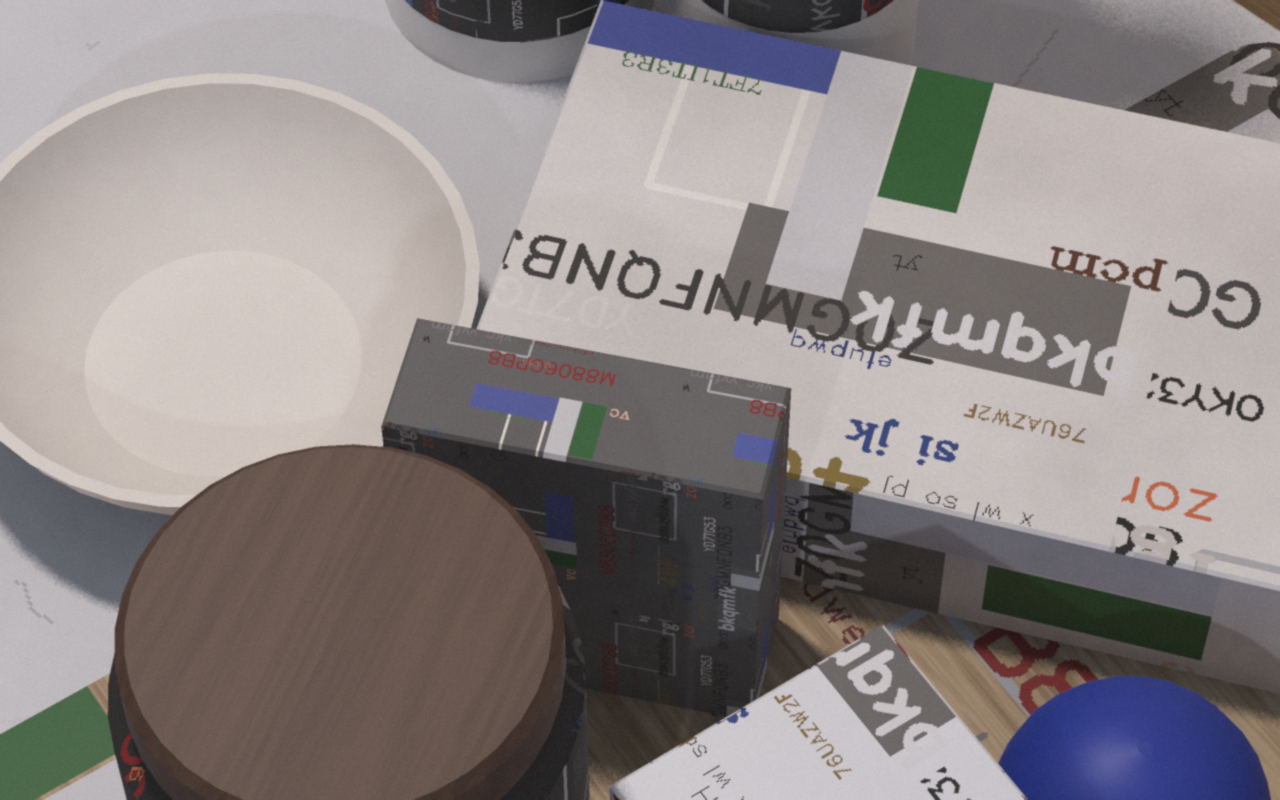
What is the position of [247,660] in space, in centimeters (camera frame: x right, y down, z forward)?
(-6.7, 4.5, 60.9)

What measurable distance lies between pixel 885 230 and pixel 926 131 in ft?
0.098

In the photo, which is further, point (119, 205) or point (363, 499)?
point (119, 205)

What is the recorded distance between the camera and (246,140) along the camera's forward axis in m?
0.825

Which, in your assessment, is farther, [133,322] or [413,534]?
[133,322]

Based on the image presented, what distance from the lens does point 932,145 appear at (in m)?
0.798

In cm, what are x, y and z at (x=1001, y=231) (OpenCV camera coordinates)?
(8.0, -3.7, 78.4)

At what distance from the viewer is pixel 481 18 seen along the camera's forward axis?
0.844 metres

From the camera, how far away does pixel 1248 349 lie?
765mm

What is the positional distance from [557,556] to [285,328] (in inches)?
4.83

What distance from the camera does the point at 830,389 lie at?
76.0 centimetres

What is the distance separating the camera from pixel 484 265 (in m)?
0.831

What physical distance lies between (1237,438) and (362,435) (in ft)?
0.627

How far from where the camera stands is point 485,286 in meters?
0.827

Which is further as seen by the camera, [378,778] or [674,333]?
[674,333]

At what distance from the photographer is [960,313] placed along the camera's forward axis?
0.771 meters

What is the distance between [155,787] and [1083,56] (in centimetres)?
35.1

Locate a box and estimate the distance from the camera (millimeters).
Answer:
[622, 497], 699 millimeters
